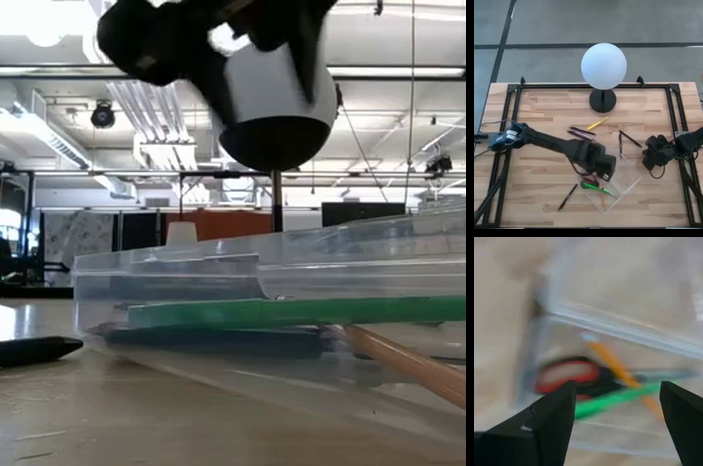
- Identify the one closer to the camera: the red-handled scissors at pixel x=566, y=375 or the surface at x=700, y=436.
- the surface at x=700, y=436
- What's the camera depth reading for the surface at x=542, y=252?
- Somewhere near 20.2 centimeters.
- What's the distance to the surface at x=575, y=279 from the camera position?
- 21.3 centimeters, roughly.
- From the camera, how far is the surface at x=582, y=270?
- It's about 21.2 centimeters away.
- Depth to the surface at x=532, y=341, please.
- It's 22.0 centimeters away.
